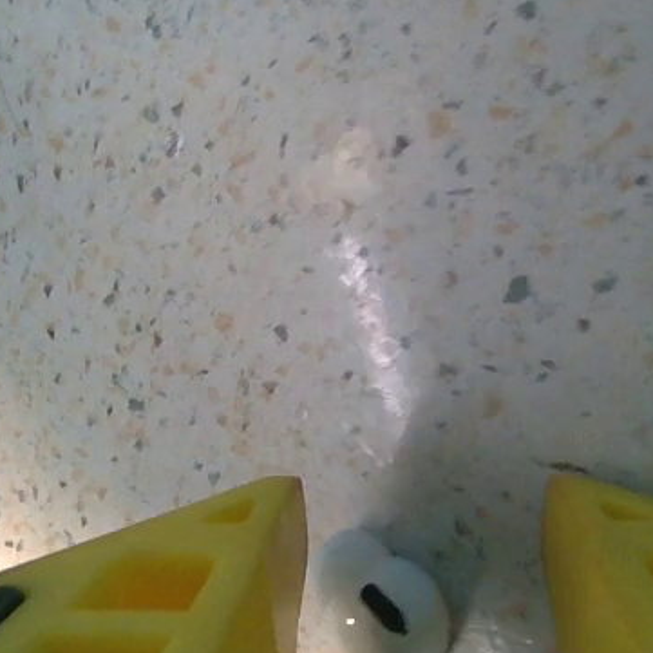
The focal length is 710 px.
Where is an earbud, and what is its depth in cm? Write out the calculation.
Pixel: (388, 612)
Edge pixels: (334, 625), (435, 585)
Size in pixels = √((435 - 334)² + (625 - 585)²) = 109 px
Actual size ≈ 1.6 cm
Distance = focal length × actual size / size in pixels = 710 × 1.6 / 109 = 10.4 cm
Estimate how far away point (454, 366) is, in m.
0.102
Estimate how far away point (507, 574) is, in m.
0.098
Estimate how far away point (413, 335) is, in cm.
10.5
